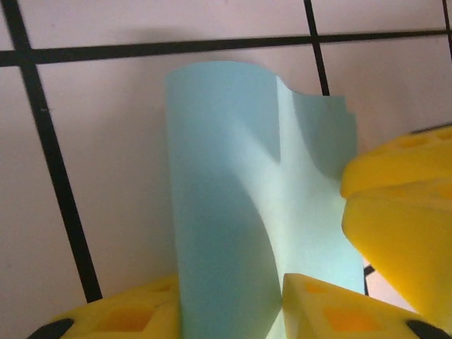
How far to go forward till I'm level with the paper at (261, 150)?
About 0.2 inches
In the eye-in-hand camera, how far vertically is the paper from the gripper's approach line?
1.7 inches up
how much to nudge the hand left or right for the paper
0.2 inches right
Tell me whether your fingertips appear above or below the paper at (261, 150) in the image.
Below
